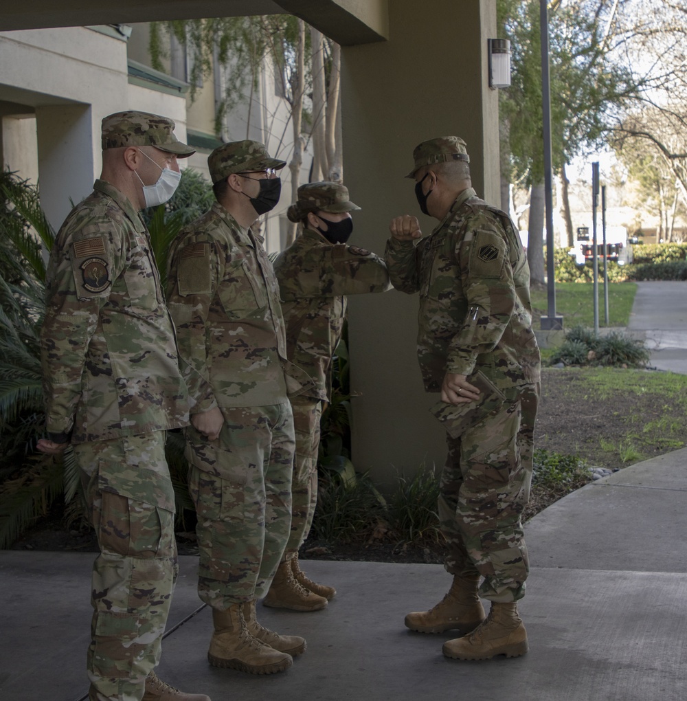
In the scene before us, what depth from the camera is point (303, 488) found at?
4.22 metres

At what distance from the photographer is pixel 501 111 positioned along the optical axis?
15789mm

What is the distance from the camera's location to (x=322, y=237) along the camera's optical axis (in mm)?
4336

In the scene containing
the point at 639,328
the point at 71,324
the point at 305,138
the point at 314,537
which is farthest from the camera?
the point at 639,328

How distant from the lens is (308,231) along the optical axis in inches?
171

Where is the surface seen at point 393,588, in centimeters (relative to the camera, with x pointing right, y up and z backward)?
(25, -118, -445)

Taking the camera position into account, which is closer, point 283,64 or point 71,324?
point 71,324

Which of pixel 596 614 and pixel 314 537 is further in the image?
pixel 314 537

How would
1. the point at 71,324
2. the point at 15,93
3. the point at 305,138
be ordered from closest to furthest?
the point at 71,324 < the point at 15,93 < the point at 305,138

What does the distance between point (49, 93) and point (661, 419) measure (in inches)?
259

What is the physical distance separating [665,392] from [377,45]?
633 cm

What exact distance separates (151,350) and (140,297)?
0.59 ft

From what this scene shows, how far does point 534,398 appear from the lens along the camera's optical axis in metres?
3.77

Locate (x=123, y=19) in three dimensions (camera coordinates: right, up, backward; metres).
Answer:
(-1.47, 2.21, -5.98)

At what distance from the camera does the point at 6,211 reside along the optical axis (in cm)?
752

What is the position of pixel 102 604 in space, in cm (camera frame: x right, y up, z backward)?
(-77, -81, -286)

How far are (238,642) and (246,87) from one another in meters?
13.4

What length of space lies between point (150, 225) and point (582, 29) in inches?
646

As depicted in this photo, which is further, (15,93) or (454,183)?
(15,93)

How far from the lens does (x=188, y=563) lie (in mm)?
4879

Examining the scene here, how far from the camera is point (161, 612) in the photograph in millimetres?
2936

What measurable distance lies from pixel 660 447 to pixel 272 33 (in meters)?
6.97

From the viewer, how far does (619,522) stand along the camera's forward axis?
5730 mm
